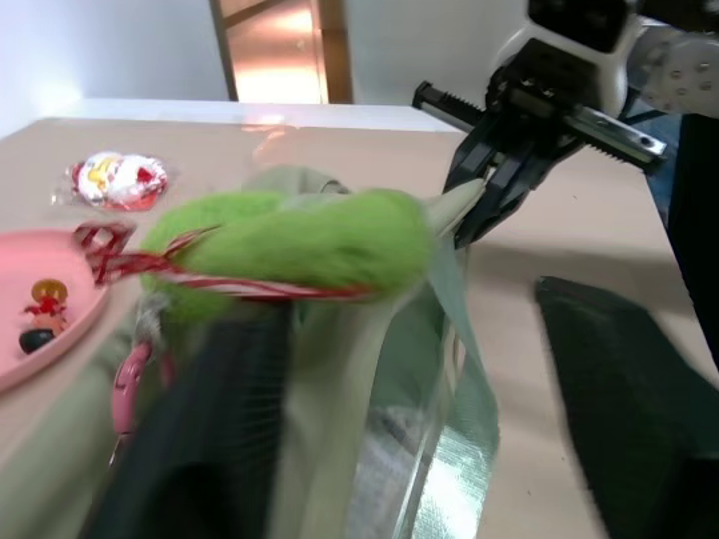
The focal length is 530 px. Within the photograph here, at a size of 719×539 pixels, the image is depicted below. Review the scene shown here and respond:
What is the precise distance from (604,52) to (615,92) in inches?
0.97

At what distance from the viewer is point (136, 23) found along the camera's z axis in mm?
903

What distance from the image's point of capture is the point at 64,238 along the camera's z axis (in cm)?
42.7

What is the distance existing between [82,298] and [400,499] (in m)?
0.283

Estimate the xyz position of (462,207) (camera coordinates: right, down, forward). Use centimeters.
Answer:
(3.7, -2.3, 18.9)

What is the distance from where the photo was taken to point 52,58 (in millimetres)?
775

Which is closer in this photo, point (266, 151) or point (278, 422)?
point (278, 422)

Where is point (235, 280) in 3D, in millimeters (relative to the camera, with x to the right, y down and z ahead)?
(-25, 2, 108)

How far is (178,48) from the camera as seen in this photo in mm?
1008

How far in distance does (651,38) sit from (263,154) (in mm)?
425

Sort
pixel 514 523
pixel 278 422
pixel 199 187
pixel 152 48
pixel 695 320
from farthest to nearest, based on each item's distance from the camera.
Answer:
pixel 152 48, pixel 199 187, pixel 695 320, pixel 514 523, pixel 278 422

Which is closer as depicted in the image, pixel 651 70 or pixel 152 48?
pixel 651 70

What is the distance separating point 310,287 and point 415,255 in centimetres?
2.3

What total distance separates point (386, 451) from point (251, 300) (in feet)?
0.555

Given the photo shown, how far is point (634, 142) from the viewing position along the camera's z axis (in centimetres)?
23.2

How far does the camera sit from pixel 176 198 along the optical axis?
0.530m

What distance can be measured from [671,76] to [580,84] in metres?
0.092

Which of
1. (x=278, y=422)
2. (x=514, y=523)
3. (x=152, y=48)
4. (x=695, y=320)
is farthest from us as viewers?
(x=152, y=48)

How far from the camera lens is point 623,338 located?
7.2 cm

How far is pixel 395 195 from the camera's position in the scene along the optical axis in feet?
0.384

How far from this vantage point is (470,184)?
19.9 centimetres

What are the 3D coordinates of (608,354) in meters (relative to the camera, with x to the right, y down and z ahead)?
(0.034, 0.012, 0.071)

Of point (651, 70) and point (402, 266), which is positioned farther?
point (651, 70)
